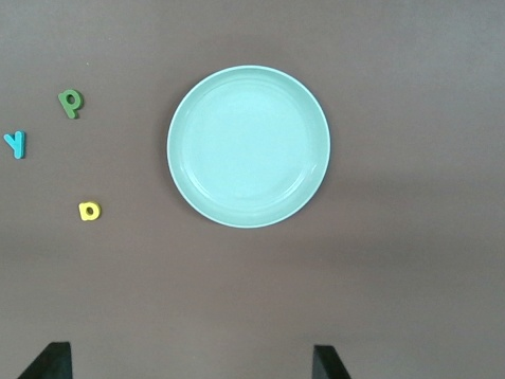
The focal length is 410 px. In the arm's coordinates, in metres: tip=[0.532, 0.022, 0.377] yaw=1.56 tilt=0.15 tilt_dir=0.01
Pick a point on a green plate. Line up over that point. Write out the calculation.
Green plate: pixel (249, 146)
Spot straight below the gripper: (210, 175)
Offset right in the picture ~ 0.050 m
Offset up in the picture ~ 0.037 m
Picture right, in the arm's axes = (cos(yaw), sin(yaw)) = (cos(1.56), sin(1.56)) = (0.011, 1.000)
Picture up, in the arm's axes = (-sin(yaw), cos(yaw)) = (-1.000, 0.011)
Move = offset right * picture right + offset up * picture up = 0.050 * (0.011, 1.000) + 0.037 * (-1.000, 0.011) = (-0.036, 0.050) m
New position = tip + move = (0.532, 0.022) + (-0.036, 0.050) = (0.496, 0.072) m
Length of the move = sqrt((-0.036)**2 + 0.050**2) = 0.062 m
Lined up already (within 0.02 m)? 0.062 >= 0.02, so no
